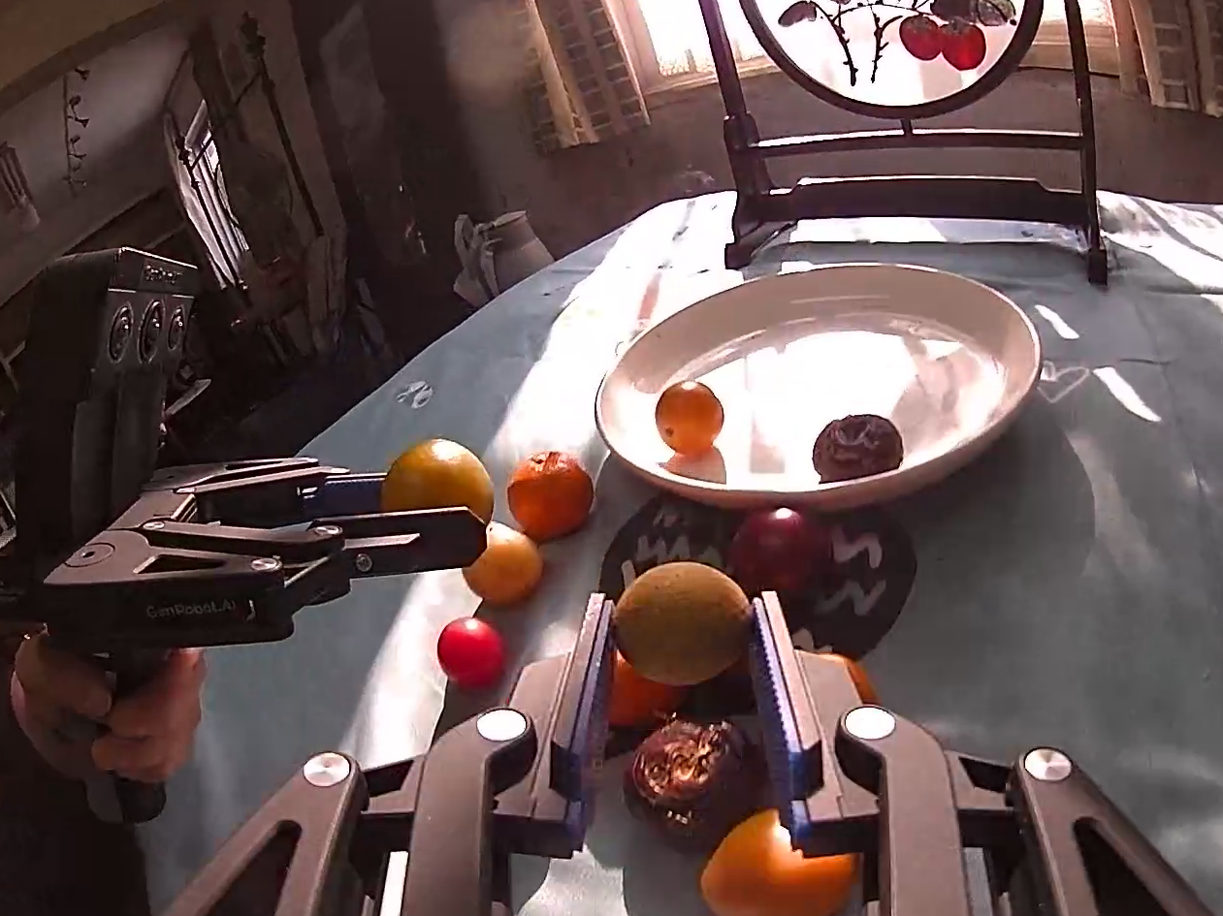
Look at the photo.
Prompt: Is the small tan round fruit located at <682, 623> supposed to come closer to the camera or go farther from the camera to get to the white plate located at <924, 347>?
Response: farther

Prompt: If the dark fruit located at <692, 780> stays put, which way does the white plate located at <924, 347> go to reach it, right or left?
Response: left

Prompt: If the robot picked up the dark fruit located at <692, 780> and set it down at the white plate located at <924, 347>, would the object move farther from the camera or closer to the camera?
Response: farther

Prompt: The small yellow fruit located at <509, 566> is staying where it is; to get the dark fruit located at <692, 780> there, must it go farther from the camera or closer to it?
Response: farther

